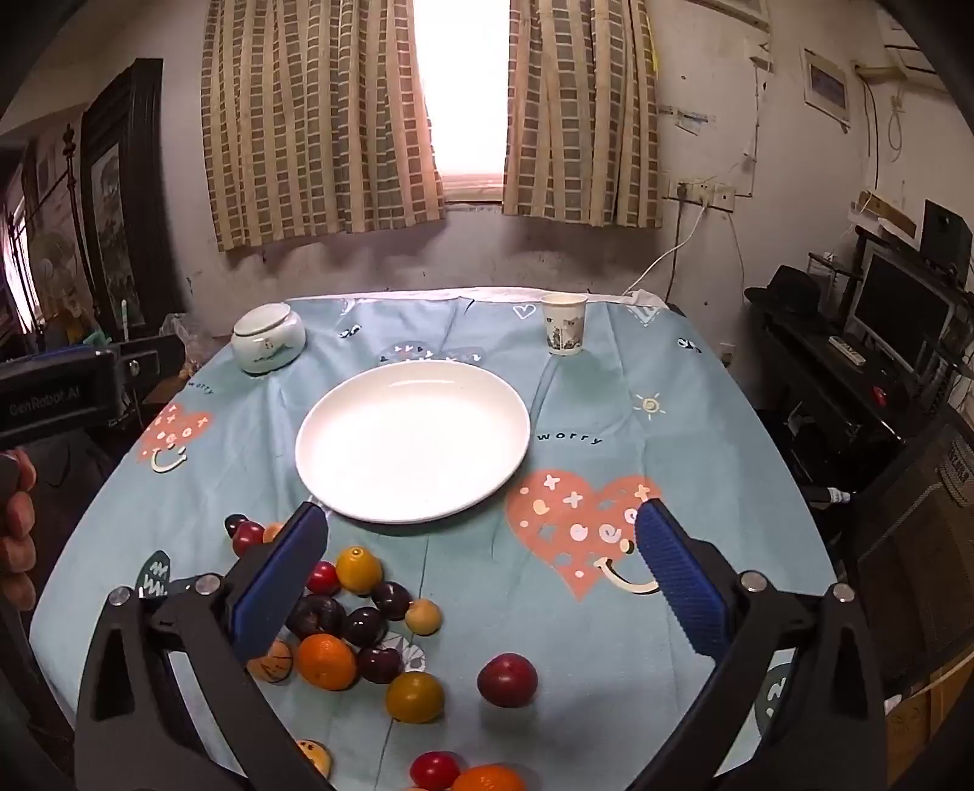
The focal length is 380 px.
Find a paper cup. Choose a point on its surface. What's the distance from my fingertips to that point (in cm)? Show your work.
Where the fingertips would meet: pixel (485, 500), depth ≈ 12.9 cm
Paper cup: pixel (563, 308), depth ≈ 50.8 cm
Ahead = object depth − fingertip depth = 50.8 − 12.9 = 37.9 cm
Right of the fingertips ≈ 11.3 cm
Down from the fingertips ≈ -16.1 cm
Distance = √(ahead² + right² + down²) = √(37.9² + 11.3² + (-16.1)²) = 42.7 cm
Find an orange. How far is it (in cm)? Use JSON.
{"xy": [326, 663], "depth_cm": 18.9}
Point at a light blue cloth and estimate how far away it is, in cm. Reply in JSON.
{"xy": [620, 671], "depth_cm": 20.6}
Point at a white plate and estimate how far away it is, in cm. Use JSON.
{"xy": [414, 440], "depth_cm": 41.0}
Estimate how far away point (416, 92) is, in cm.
78.6
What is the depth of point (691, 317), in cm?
116.1
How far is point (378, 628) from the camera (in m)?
0.227
